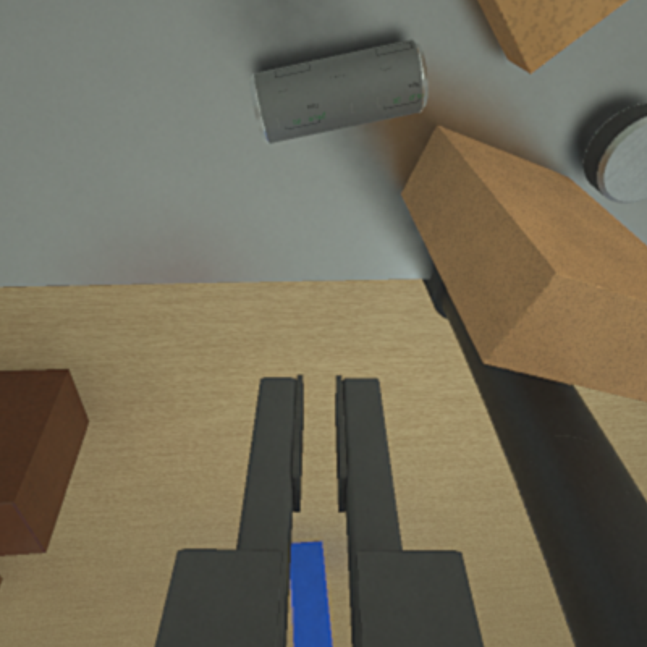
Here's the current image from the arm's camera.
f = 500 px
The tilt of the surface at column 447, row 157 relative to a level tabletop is 90 deg.
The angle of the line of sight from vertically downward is 41 deg.
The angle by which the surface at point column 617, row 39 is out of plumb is 90 deg.
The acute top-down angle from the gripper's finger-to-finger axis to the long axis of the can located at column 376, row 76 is 10 deg.
